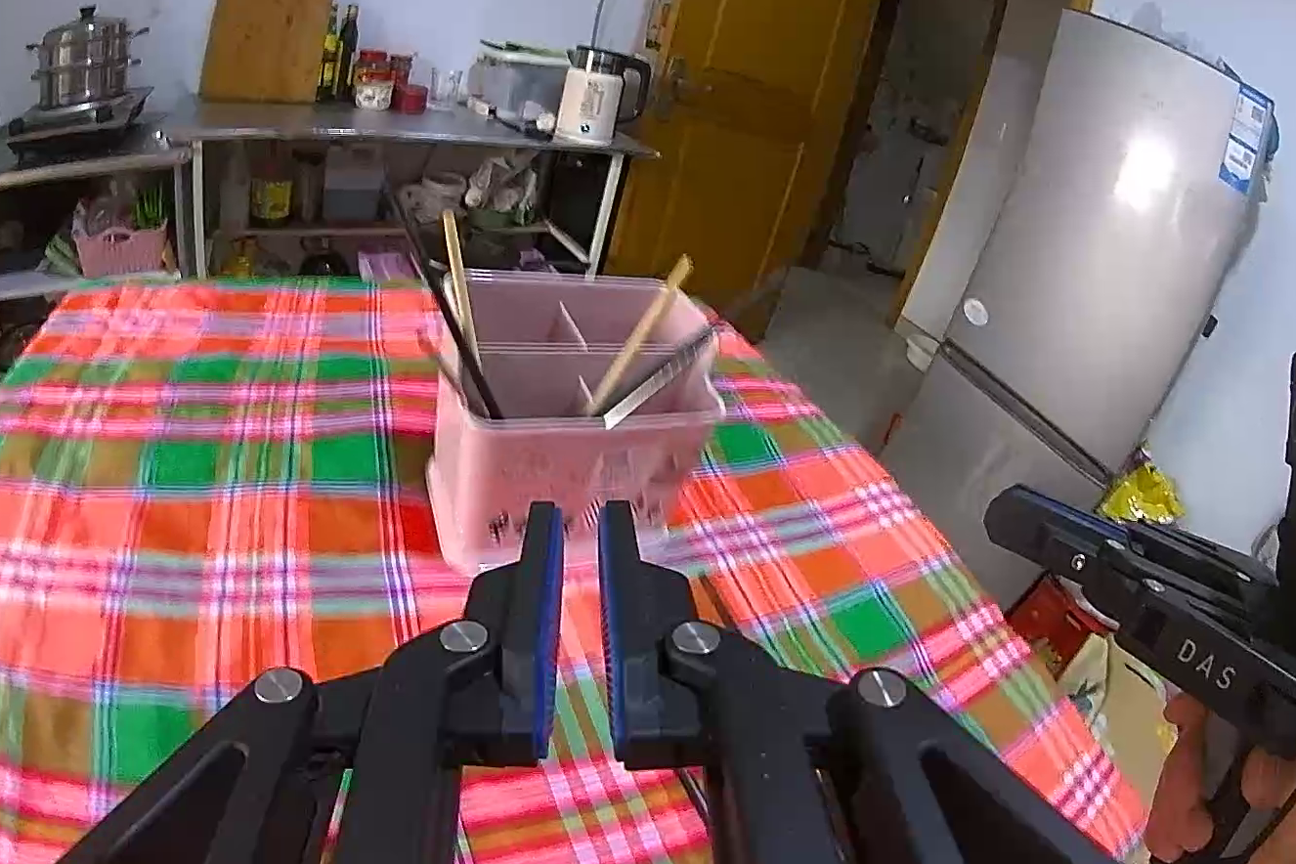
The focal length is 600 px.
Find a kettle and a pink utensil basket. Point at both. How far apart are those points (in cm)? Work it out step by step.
Kettle: pixel (590, 113), depth ≈ 136.2 cm
Pink utensil basket: pixel (601, 462), depth ≈ 31.4 cm
Offset across the image ≈ 65.2 cm
Depth offset = 136.2 - 31.4 = 104.8 cm
Distance = sqrt(offset across the image^2 + depth offset^2) = sqrt(65.2^2 + 104.8^2) = 123.4 cm
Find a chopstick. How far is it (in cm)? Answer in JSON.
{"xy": [618, 369], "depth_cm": 30.2}
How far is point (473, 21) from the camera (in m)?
1.507
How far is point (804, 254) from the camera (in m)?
3.416
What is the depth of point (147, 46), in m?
1.094
